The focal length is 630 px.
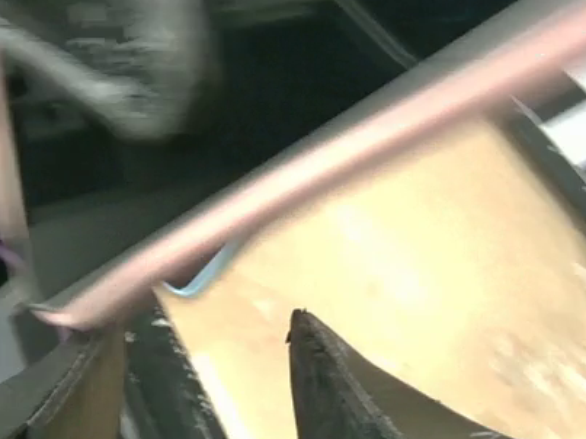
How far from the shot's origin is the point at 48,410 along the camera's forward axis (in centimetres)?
8.2

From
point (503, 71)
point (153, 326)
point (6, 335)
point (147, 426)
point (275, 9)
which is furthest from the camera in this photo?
point (6, 335)

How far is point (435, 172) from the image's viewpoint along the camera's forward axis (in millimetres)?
471

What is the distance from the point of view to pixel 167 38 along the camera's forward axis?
0.087 m

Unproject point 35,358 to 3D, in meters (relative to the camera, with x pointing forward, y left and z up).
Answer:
(0.494, 0.213, -0.115)

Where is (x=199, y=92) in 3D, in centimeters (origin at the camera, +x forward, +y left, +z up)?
(8.7, 1.3, 1.7)

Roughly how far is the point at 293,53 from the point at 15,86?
6.0cm

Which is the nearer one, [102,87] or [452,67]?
[452,67]

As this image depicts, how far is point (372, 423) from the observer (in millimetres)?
84

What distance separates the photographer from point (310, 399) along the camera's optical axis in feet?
0.393

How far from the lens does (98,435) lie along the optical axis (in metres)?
0.110

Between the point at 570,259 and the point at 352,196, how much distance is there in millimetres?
150

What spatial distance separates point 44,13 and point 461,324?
0.365 m

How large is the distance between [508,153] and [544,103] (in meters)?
0.039

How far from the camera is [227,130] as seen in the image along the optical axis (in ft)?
0.286

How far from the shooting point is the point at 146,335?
1.572 ft

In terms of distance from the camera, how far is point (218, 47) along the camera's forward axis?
0.088 metres

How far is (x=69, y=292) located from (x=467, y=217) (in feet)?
1.250

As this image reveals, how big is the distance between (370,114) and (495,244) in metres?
0.386

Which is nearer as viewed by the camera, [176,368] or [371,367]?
[371,367]

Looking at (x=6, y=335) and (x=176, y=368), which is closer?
(x=176, y=368)

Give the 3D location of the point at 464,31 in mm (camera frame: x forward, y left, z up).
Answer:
(66, -17, 19)

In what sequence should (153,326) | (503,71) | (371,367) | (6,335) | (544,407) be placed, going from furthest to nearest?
(6,335) → (153,326) → (544,407) → (371,367) → (503,71)
